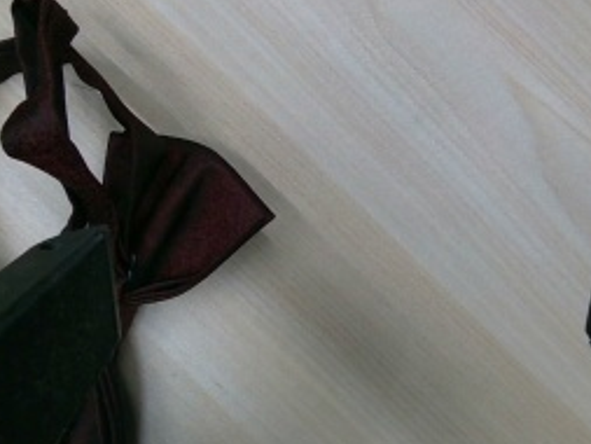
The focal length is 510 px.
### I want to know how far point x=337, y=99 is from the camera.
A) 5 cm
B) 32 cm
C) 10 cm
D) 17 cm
D

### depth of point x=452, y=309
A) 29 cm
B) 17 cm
B

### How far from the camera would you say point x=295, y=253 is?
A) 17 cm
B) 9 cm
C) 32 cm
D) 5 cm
A

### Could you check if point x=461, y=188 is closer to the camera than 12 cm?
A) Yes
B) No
B

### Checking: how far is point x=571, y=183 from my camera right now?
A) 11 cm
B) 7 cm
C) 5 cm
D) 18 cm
D

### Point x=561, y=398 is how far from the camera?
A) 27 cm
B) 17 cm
B

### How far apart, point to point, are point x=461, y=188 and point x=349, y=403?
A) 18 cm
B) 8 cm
B

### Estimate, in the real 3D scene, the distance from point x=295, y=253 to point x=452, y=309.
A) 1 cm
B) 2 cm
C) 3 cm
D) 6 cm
D

